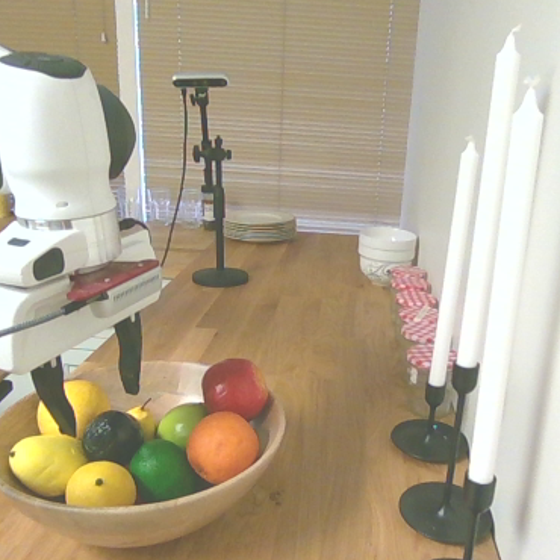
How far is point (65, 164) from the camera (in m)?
0.495
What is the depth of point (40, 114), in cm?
47.7
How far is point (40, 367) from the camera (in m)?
0.543
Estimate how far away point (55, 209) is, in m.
0.507
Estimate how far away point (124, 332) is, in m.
0.632
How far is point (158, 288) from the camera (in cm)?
65.6
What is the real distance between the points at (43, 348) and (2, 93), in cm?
21.7
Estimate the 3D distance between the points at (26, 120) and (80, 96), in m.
0.048
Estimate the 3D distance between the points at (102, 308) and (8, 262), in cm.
11.6
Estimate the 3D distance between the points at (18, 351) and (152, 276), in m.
0.172
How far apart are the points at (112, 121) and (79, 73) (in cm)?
11.2
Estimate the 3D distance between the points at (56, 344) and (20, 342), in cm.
3.9
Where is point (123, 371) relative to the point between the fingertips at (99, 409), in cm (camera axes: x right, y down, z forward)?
1.9, -3.8, 2.3
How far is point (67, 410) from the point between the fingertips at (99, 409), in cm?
5.6
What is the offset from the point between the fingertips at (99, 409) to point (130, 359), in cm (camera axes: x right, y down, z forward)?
3.0, -5.2, 1.4
